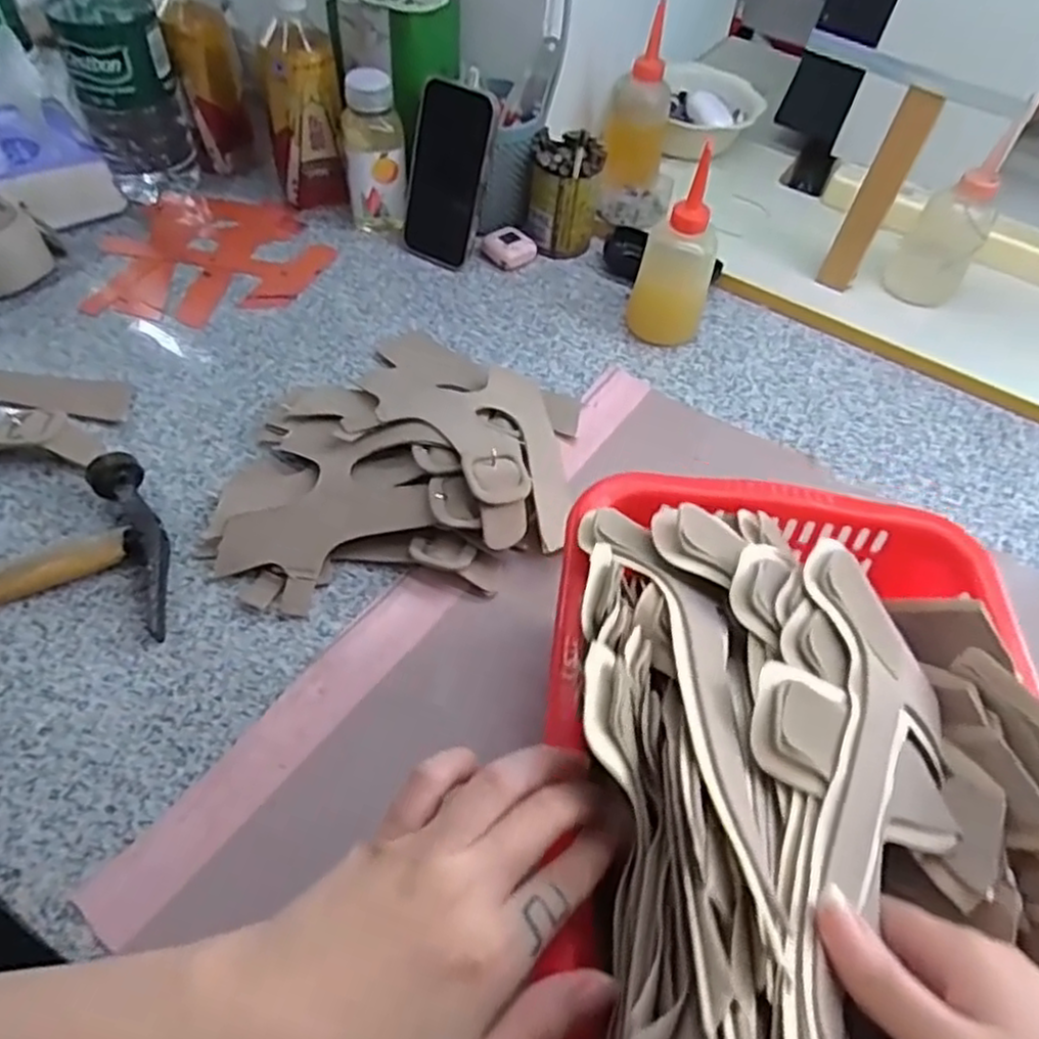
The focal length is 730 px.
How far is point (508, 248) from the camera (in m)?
0.690
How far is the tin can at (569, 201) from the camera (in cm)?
68.9
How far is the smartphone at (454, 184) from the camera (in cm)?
65.8
